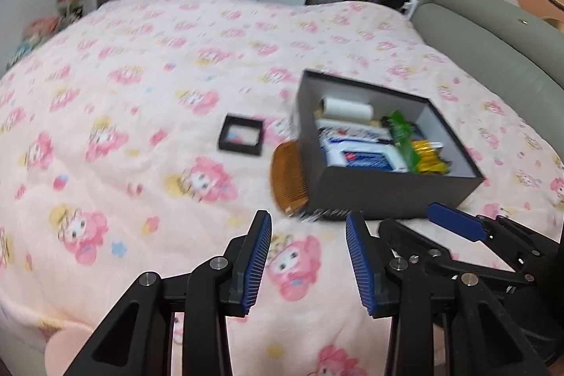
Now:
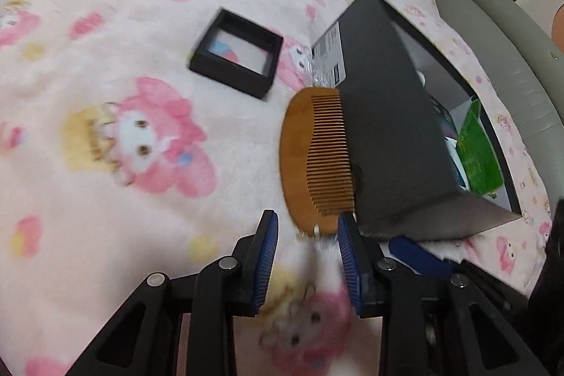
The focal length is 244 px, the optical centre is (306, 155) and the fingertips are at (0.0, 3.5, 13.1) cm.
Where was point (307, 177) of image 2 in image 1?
[283, 187]
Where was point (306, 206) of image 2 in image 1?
[284, 200]
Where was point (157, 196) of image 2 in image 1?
[212, 203]
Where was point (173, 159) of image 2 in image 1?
[218, 187]
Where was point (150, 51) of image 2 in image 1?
[197, 145]
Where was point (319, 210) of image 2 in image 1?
[289, 199]
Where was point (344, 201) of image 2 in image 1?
[300, 193]
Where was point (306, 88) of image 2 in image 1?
[281, 144]
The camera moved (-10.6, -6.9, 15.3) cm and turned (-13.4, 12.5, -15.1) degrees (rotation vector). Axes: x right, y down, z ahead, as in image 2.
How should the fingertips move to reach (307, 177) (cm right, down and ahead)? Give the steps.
In image 1: (283, 187)
Lens distortion: small
With the camera's turn undone = (283, 187) rotated by (13.4, -12.5, 15.1) degrees = (227, 116)
Shift in x = 227 - 307 = -80 px
Pixels from centre = 227 - 306 = -79 px
Depth = (focal length * move right - pixels from centre * move ahead) / shift = (244 * (-10.6) - (-79) * 15.3) / (-80) = (-2586.4 - (-1208.7)) / (-80) = -1377.7 / (-80) = 17.2 cm
Right of the camera = (x - centre x) * depth / focal length = (307 - 306) * 17.2 / 244 = 0.1 cm
Down from the camera = (y - centre y) * depth / focal length = (177 - 155) * 17.2 / 244 = 1.6 cm
Offset = (right, down, depth) - fingertips = (0.1, 1.6, 17.2) - (0.0, 3.5, 13.1) = (0.1, -1.9, 4.1) cm
Would the fingertips close on that exact spot? no
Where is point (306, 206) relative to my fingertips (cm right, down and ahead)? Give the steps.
In image 1: (284, 200)
Lens distortion: small
With the camera's turn undone = (284, 200) rotated by (13.4, -12.5, 15.1) degrees = (225, 129)
Shift in x = 225 - 306 = -81 px
Pixels from centre = 225 - 306 = -81 px
Depth = (focal length * move right - pixels from centre * move ahead) / shift = (244 * (-10.6) - (-81) * 15.3) / (-81) = (-2586.4 - (-1239.3)) / (-81) = -1347.1 / (-81) = 16.6 cm
Right of the camera = (x - centre x) * depth / focal length = (306 - 306) * 16.6 / 244 = 0.0 cm
Down from the camera = (y - centre y) * depth / focal length = (206 - 155) * 16.6 / 244 = 3.5 cm
Offset = (right, down, depth) - fingertips = (0.0, 3.5, 16.6) - (0.0, 3.5, 13.1) = (0.0, 0.0, 3.5) cm
Would the fingertips close on that exact spot? no
